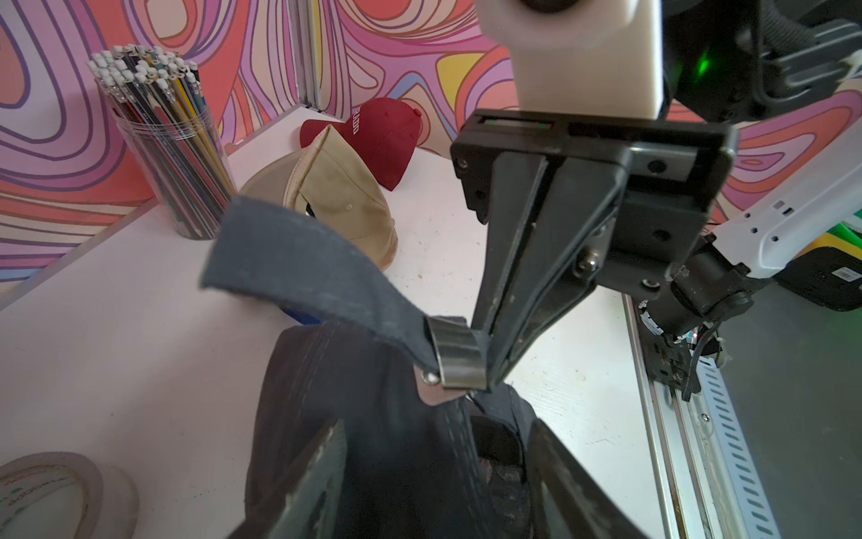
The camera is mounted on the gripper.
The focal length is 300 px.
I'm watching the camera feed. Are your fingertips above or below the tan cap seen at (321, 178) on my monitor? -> below
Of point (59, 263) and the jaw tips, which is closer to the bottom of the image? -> the jaw tips
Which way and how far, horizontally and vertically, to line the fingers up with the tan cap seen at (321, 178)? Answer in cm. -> 15 cm left, 0 cm up
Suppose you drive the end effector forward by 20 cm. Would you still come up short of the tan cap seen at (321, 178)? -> yep
